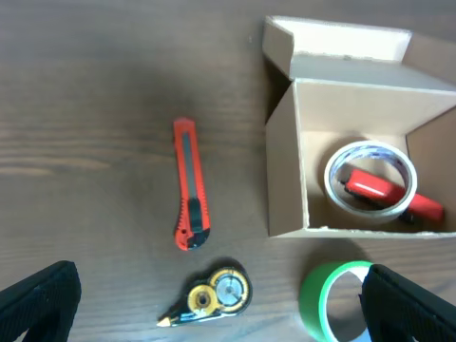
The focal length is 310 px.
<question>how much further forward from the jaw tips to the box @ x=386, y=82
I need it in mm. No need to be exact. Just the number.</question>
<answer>254</answer>
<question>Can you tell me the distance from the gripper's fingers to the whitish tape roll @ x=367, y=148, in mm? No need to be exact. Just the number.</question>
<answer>325</answer>
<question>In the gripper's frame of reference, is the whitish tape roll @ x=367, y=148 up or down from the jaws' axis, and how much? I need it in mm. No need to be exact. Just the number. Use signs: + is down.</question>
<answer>63</answer>
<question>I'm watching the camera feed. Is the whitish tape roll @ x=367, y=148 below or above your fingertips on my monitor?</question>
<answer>above</answer>
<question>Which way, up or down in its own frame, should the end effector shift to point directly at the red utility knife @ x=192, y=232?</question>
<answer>down</answer>
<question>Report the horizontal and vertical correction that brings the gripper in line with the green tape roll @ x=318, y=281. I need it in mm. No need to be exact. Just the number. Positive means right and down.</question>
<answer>102, 167</answer>
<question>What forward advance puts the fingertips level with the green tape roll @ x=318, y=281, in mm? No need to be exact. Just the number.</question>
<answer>161</answer>
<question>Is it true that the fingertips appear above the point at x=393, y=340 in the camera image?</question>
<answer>yes</answer>
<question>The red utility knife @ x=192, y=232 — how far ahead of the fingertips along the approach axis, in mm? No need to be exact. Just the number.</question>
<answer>197</answer>
